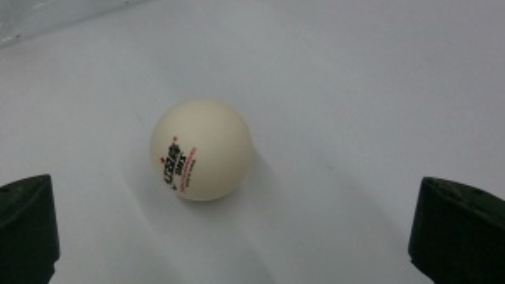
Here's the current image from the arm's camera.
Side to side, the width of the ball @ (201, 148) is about four centimetres.
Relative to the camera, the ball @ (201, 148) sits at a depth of thirteen centimetres.
